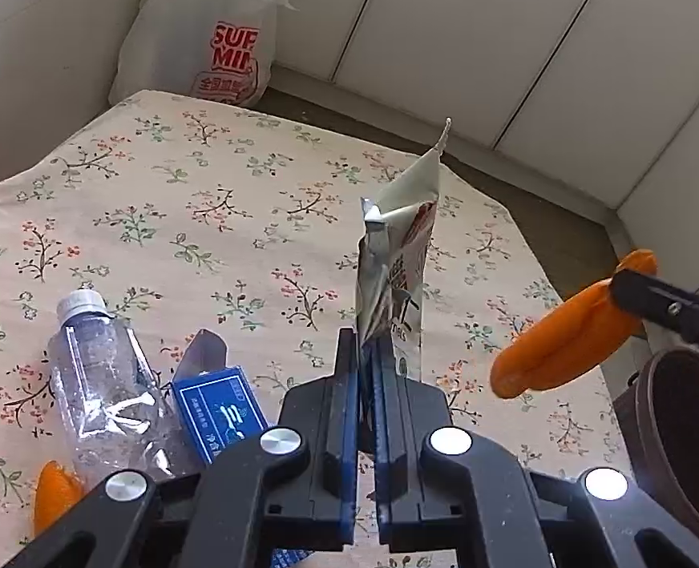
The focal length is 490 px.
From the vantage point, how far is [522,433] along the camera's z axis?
0.38 meters

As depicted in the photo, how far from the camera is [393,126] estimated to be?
1.10 m

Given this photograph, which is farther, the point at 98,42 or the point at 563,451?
the point at 98,42

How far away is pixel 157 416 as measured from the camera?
0.777 ft

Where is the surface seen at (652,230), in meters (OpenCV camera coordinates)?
(0.735, -0.112, 1.035)

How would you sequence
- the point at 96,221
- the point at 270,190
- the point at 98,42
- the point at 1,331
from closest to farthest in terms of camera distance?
the point at 1,331
the point at 96,221
the point at 270,190
the point at 98,42

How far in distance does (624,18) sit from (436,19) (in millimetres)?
416

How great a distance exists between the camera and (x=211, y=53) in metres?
0.76

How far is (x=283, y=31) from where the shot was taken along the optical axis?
0.93 m

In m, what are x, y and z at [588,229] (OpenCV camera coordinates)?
(0.645, -0.134, 1.216)

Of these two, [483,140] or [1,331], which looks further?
[483,140]

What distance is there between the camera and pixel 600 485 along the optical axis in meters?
0.07

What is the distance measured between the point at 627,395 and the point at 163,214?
1.636ft

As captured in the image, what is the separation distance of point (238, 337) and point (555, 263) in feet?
2.93

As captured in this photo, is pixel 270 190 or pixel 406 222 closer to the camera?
pixel 406 222

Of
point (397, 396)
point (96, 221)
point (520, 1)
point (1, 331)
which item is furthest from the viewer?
point (520, 1)

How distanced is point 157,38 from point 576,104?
895 mm

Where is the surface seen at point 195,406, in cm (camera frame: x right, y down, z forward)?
(-7.8, 6.4, 24.1)

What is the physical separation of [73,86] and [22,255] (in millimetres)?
490

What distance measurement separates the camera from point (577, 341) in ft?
0.70

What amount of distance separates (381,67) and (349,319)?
0.77m

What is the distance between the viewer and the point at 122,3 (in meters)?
0.67

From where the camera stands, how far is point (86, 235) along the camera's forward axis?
1.121ft
